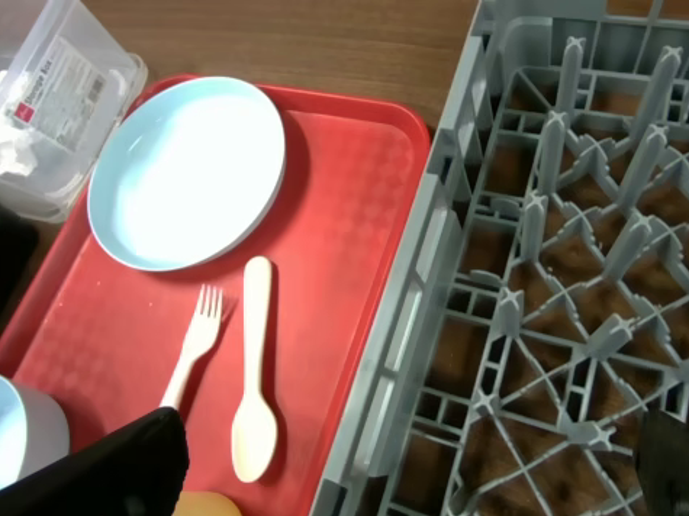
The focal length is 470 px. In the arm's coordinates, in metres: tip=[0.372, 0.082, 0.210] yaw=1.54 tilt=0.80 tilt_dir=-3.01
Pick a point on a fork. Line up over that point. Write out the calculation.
Fork: at (200, 338)
Where the gripper would land: (468, 435)
Error right in the picture ~ -0.197 m
Error up in the picture ~ 0.067 m
Picture right, in the arm's axes = (cos(yaw), sin(yaw)) = (cos(1.54), sin(1.54)) = (0.031, 1.000)
Picture up, in the arm's axes = (-sin(yaw), cos(yaw)) = (-1.000, 0.031)
Move = error right * picture right + error up * picture up = -0.197 * (0.031, 1.000) + 0.067 * (-1.000, 0.031) = (-0.073, -0.195) m
Target = tip + move = (0.372, 0.082) + (-0.073, -0.195) = (0.299, -0.113) m
Distance to move = sqrt((-0.073)**2 + (-0.195)**2) = 0.208 m
Lined up already (within 0.02 m)? 0.208 >= 0.02, so no
